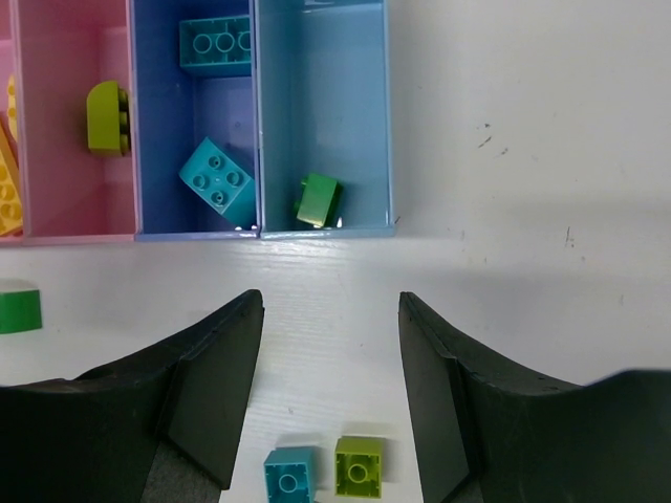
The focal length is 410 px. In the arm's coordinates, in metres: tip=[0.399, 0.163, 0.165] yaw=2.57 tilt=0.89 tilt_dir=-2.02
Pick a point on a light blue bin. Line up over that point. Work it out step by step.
Light blue bin: at (325, 94)
Where the gripper would land: (367, 277)
Error right in the picture ≈ -0.029 m
Error up in the picture ≈ 0.131 m
Picture right, in the arm's axes = (cos(yaw), sin(yaw)) = (cos(2.57), sin(2.57)) = (-0.841, 0.541)
Picture up, in the arm's axes = (-sin(yaw), cos(yaw)) = (-0.541, -0.841)
Move = error right * picture right + error up * picture up = -0.029 * (-0.841, 0.541) + 0.131 * (-0.541, -0.841) = (-0.046, -0.126) m
Goal = tip + move = (0.399, 0.163) + (-0.046, -0.126) = (0.353, 0.037) m
Length of the move = sqrt((-0.046)^2 + (-0.126)^2) = 0.134 m
Lined up to begin with (within 0.02 m)? 0.134 >= 0.02, so no
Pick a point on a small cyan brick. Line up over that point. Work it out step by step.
Small cyan brick: at (290, 477)
Where the gripper would land: (367, 277)
Error right in the picture ≈ -0.051 m
Error up in the picture ≈ -0.140 m
Picture right, in the arm's axes = (cos(yaw), sin(yaw)) = (cos(2.57), sin(2.57)) = (-0.841, 0.541)
Picture up, in the arm's axes = (-sin(yaw), cos(yaw)) = (-0.541, -0.841)
Move = error right * picture right + error up * picture up = -0.051 * (-0.841, 0.541) + (-0.140) * (-0.541, -0.841) = (0.119, 0.090) m
Goal = tip + move = (0.399, 0.163) + (0.119, 0.090) = (0.518, 0.253) m
Length of the move = sqrt(0.119^2 + 0.090^2) = 0.149 m
Lined up to begin with (within 0.02 m)? 0.149 >= 0.02, so no
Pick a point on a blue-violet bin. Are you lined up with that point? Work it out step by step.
Blue-violet bin: at (157, 158)
Where the gripper would land: (367, 277)
Error right in the picture ≈ -0.126 m
Error up in the picture ≈ 0.076 m
Picture right, in the arm's axes = (cos(yaw), sin(yaw)) = (cos(2.57), sin(2.57)) = (-0.841, 0.541)
Picture up, in the arm's axes = (-sin(yaw), cos(yaw)) = (-0.541, -0.841)
Move = error right * picture right + error up * picture up = -0.126 * (-0.841, 0.541) + 0.076 * (-0.541, -0.841) = (0.065, -0.132) m
Goal = tip + move = (0.399, 0.163) + (0.065, -0.132) = (0.464, 0.031) m
Length of the move = sqrt(0.065^2 + (-0.132)^2) = 0.147 m
Lined up (within 0.02 m)? 0.147 >= 0.02, so no
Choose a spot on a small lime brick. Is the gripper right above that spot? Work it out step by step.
Small lime brick: at (359, 466)
Where the gripper would land: (367, 277)
Error right in the picture ≈ -0.004 m
Error up in the picture ≈ -0.129 m
Picture right, in the arm's axes = (cos(yaw), sin(yaw)) = (cos(2.57), sin(2.57)) = (-0.841, 0.541)
Picture up, in the arm's axes = (-sin(yaw), cos(yaw)) = (-0.541, -0.841)
Move = error right * picture right + error up * picture up = -0.004 * (-0.841, 0.541) + (-0.129) * (-0.541, -0.841) = (0.073, 0.106) m
Goal = tip + move = (0.399, 0.163) + (0.073, 0.106) = (0.472, 0.269) m
Length of the move = sqrt(0.073^2 + 0.106^2) = 0.129 m
Lined up (within 0.02 m)? 0.129 >= 0.02, so no
